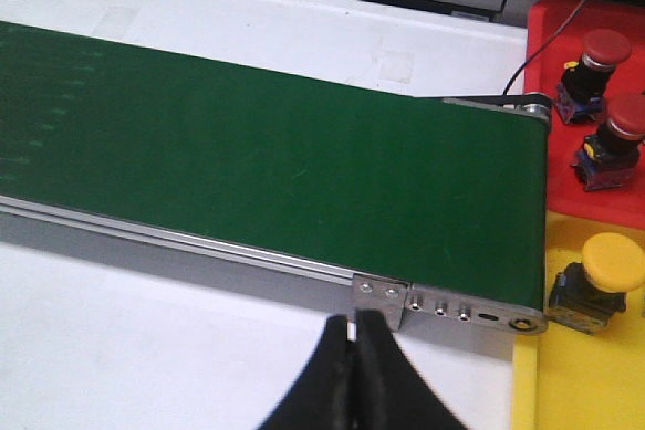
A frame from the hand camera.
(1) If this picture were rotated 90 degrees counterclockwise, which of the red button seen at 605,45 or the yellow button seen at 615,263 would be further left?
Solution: The red button.
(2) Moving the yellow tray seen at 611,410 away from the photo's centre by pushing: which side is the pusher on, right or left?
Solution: Left.
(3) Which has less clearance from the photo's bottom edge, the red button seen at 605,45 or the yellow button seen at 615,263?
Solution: The yellow button.
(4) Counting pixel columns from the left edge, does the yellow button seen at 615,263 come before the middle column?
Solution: No.
